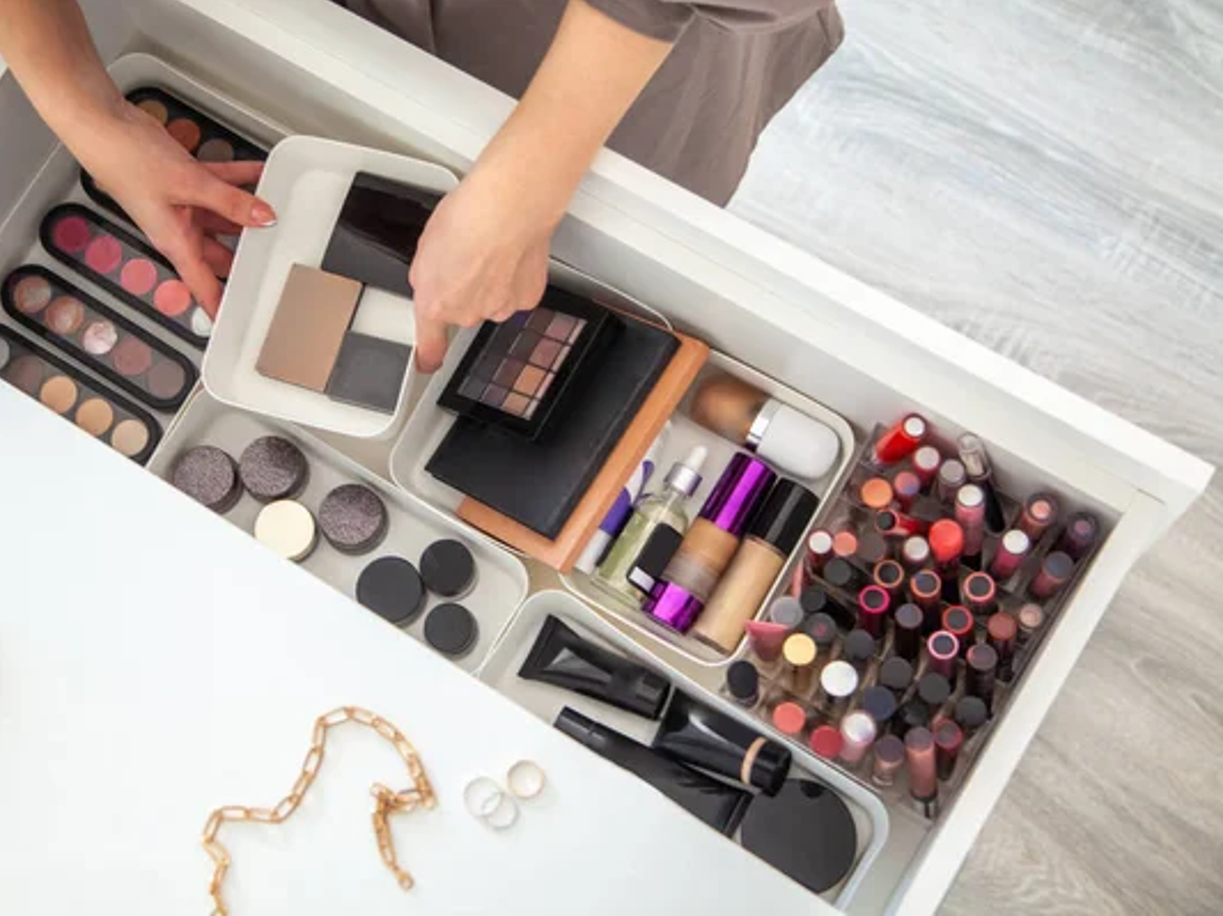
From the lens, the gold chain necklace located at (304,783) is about 111.3 cm away.
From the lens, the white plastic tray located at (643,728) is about 126.9 cm away.
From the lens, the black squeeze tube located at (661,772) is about 124.8 cm away.
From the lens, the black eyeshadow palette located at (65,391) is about 132.1 cm away.
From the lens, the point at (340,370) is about 124.0 cm away.
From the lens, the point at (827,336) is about 114.0 cm away.
